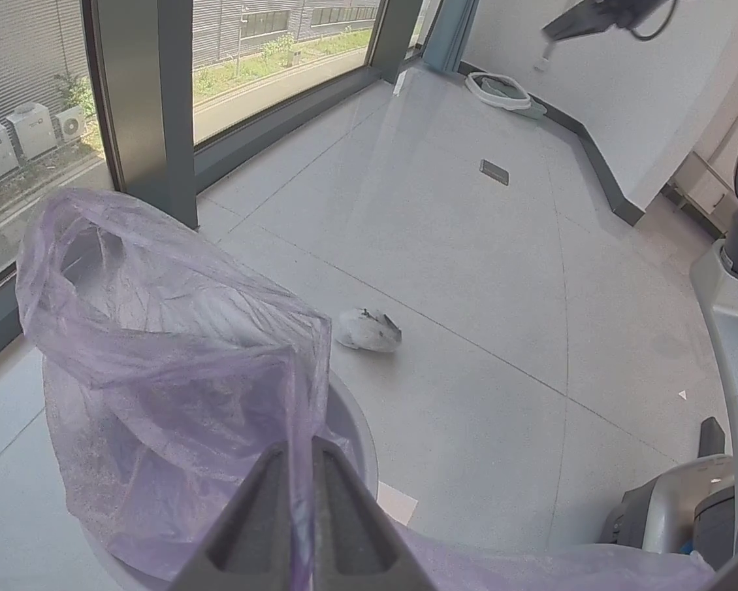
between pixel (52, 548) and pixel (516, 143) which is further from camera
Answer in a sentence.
Between pixel (52, 548) and pixel (516, 143), the greater distance from the camera belongs to pixel (516, 143).
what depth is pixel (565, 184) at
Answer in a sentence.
Along the camera's viewing axis, pixel (565, 184) is 1.42 metres out.
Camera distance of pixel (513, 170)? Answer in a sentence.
Pixel (513, 170) appears at a camera distance of 1.29 metres.
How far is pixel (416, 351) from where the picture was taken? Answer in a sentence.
From the viewpoint of this photo, pixel (416, 351) is 0.62 metres away.
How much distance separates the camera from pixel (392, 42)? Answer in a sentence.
Pixel (392, 42) has a depth from the camera of 1.40 metres.
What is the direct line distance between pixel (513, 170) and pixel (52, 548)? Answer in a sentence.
The distance separating pixel (513, 170) and pixel (52, 548) is roughly 1.63 metres.
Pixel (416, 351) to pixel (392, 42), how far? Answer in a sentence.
The distance from pixel (416, 351) to pixel (392, 42) is 1.52 metres.
